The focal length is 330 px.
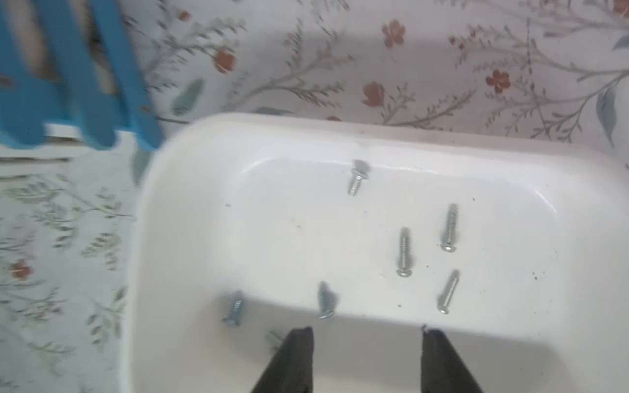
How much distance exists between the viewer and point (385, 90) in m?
0.208

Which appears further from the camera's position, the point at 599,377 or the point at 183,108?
the point at 183,108

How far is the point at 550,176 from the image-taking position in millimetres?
166

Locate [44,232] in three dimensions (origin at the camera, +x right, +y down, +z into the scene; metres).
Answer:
(-0.190, 0.022, 0.272)

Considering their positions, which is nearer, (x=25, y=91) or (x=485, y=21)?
(x=25, y=91)

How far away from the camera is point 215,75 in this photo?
0.772 feet

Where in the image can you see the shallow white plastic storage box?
(408,133)

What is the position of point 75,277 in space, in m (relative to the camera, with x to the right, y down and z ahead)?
(-0.166, 0.051, 0.269)

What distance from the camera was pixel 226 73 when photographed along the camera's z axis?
0.765 ft

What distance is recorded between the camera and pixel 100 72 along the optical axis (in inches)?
8.90

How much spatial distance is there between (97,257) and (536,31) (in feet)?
1.092

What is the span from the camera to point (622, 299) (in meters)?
0.145

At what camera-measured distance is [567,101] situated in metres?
0.182

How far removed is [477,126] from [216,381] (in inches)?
8.69

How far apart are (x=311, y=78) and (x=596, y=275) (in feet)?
0.666

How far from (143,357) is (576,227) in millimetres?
247

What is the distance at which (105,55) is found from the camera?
0.228m

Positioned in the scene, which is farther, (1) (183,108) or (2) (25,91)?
(1) (183,108)
